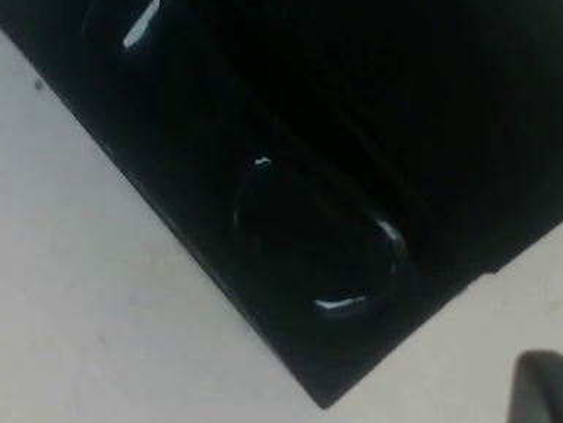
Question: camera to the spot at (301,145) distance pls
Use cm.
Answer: 29.3

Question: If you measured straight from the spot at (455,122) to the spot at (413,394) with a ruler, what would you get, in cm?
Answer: 9.4

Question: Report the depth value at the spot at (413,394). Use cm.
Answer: 30.8

